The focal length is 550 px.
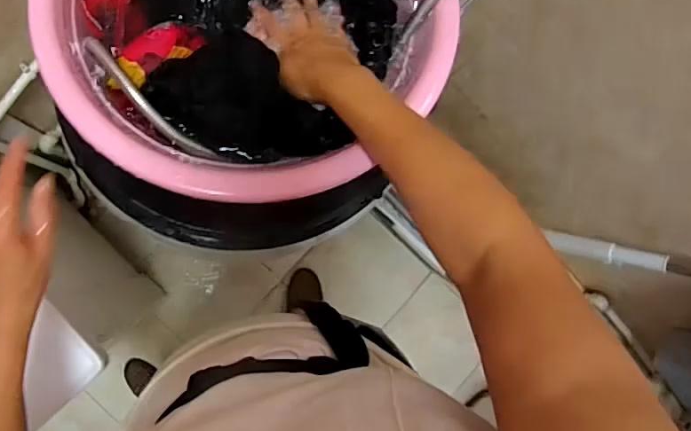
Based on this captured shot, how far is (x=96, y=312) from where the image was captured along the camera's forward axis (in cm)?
119.3

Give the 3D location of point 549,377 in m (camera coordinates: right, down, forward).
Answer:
(0.115, 0.090, 0.277)

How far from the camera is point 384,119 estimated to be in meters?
0.459

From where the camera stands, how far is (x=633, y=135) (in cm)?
92.2

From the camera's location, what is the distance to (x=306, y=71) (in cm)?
51.1

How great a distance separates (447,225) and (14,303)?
1.118 ft

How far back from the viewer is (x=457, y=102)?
1.331m

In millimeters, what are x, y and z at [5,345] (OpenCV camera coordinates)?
(-263, 112, 365)

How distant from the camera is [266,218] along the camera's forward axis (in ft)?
2.155

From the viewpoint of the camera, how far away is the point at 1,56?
74.4cm

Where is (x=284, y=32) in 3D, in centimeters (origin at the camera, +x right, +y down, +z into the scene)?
(-6.2, -19.5, 56.0)

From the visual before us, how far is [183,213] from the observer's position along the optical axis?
0.625 meters

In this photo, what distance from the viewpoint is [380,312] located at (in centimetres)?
152.4
